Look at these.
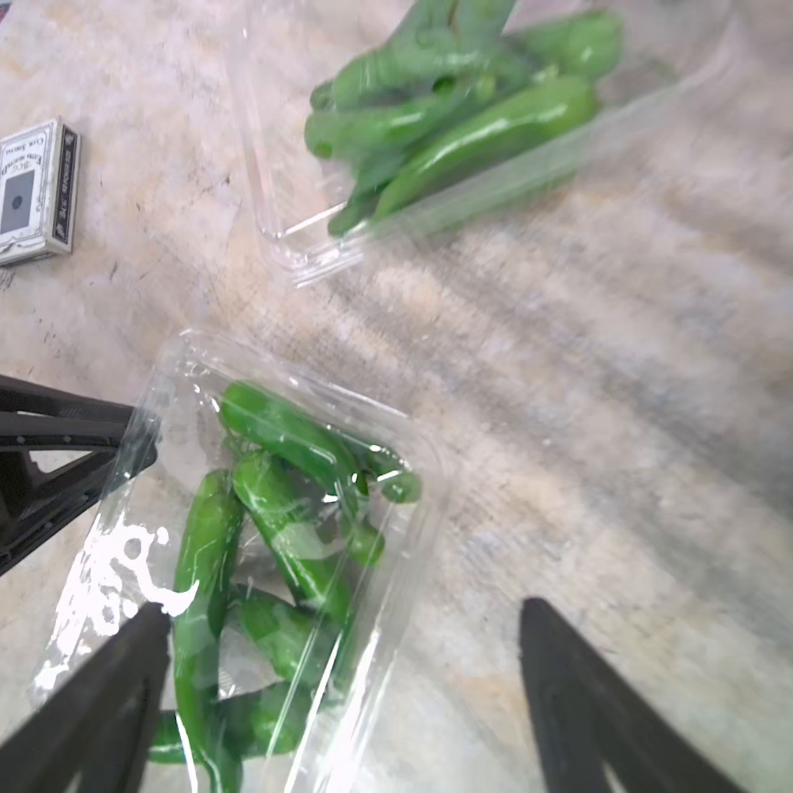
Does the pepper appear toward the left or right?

right

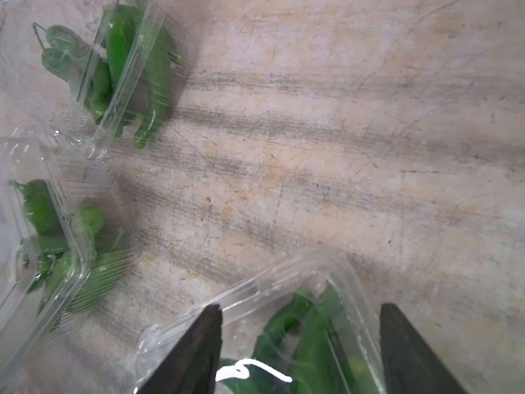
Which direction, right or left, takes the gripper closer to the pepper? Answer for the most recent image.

left

